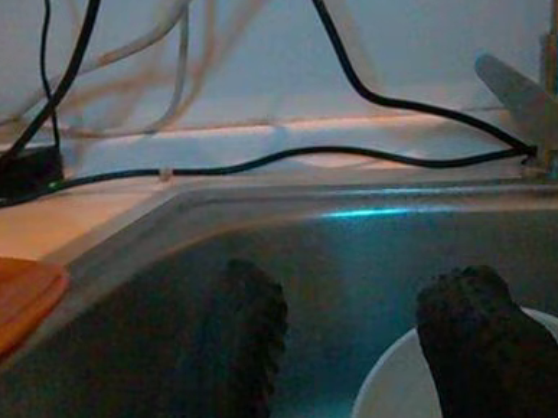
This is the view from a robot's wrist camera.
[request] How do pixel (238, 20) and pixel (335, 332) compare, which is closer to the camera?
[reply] Pixel (335, 332), by the look of it.
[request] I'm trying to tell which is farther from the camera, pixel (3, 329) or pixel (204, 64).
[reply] Pixel (204, 64), I'd say.
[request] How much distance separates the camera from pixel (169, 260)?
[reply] Pixel (169, 260) sits about 339 mm away.
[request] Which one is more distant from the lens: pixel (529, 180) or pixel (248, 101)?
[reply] Pixel (248, 101), by depth.
